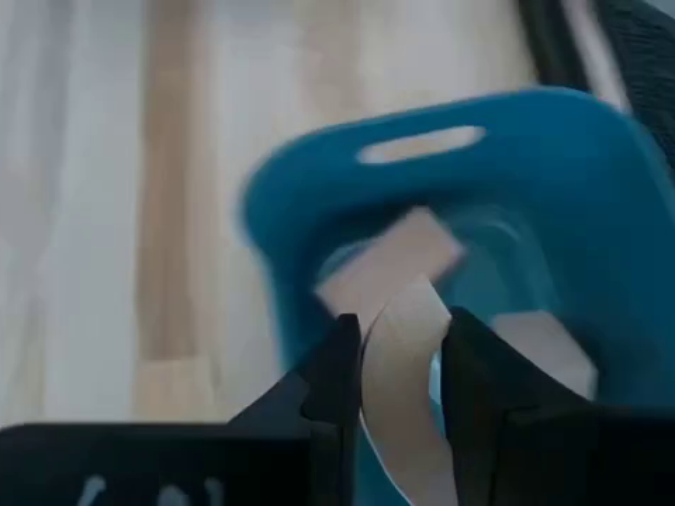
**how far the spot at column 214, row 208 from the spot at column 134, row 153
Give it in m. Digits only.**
0.060

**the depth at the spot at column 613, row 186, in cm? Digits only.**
17.4

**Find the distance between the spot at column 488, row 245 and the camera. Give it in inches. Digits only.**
8.9

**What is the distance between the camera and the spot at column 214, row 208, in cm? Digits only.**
24.7

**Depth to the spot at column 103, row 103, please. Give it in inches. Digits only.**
10.7

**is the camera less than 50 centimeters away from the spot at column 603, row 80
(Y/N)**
Y

